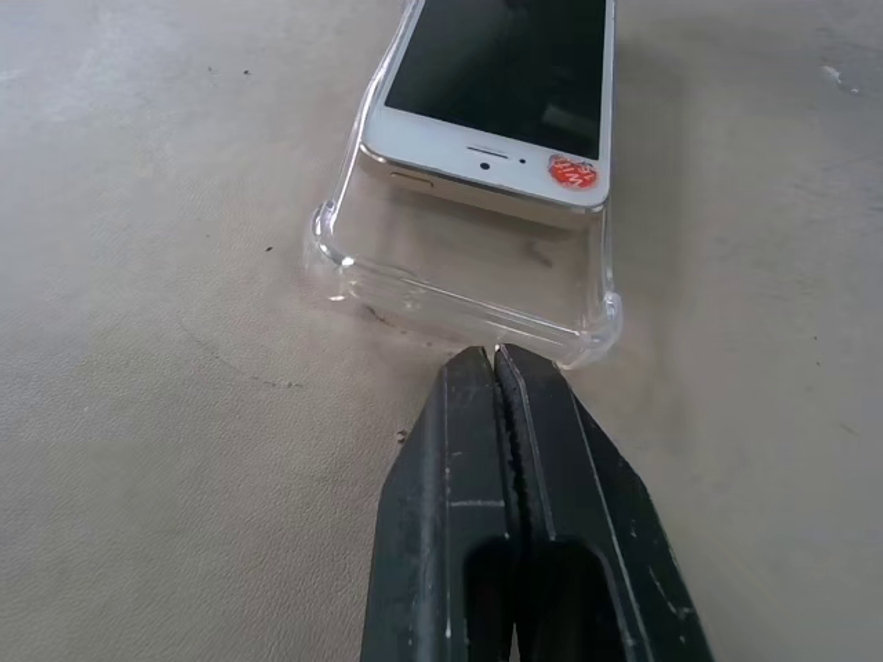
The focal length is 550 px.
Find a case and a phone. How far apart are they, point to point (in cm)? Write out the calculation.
Case: at (489, 276), depth ≈ 11.2 cm
Phone: at (491, 109), depth ≈ 11.8 cm
Gap in the image plane ≈ 3.7 cm
Depth gap = 11.8 − 11.2 = 0.6 cm
Straight-line distance = √(gap in the image plane² + depth gap²) = √(3.7² + 0.6²) = 3.7 cm
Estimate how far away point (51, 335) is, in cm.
9.1
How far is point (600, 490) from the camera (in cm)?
6.2
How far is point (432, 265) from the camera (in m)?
0.112
